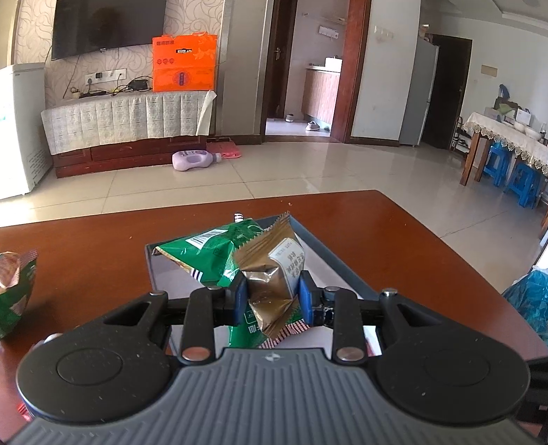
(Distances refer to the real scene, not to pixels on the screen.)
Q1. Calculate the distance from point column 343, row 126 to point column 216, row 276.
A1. Roughly 276.1 cm.

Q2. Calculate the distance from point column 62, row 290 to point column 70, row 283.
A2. Roughly 1.4 cm.

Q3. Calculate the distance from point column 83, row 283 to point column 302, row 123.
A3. Roughly 353.1 cm.

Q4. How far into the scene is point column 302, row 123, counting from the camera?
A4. 340.6 cm or so.

